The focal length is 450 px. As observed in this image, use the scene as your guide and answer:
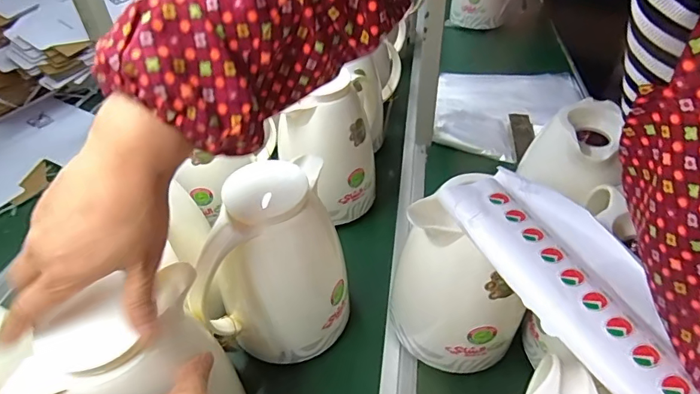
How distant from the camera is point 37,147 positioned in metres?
0.945

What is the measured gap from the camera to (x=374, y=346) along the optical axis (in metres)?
0.540

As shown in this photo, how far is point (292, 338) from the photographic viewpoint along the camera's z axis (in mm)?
506

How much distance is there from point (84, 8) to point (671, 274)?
0.949 m

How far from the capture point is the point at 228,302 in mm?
518

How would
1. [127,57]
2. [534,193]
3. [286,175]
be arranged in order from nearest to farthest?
[127,57] < [534,193] < [286,175]

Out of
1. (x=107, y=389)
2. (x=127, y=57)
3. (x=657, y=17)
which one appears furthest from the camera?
(x=107, y=389)

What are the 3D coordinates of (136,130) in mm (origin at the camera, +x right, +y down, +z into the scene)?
(-131, -41, 276)

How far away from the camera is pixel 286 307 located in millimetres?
510

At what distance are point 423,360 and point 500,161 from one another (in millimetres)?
418

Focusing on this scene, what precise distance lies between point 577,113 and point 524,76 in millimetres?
563

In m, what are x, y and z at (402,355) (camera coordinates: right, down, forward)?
(0.061, 0.186, 0.526)

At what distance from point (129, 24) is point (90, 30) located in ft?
2.308

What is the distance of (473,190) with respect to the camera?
401 millimetres

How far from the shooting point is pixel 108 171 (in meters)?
0.279

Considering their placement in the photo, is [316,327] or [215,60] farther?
[316,327]

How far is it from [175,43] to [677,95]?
0.284 m

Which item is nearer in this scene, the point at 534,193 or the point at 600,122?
the point at 534,193

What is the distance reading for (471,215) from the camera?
1.250ft

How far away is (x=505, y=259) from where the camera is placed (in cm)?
35.6

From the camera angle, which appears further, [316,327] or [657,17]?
[316,327]

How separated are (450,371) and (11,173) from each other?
2.991ft

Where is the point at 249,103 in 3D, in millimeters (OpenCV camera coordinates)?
(-64, -60, 288)
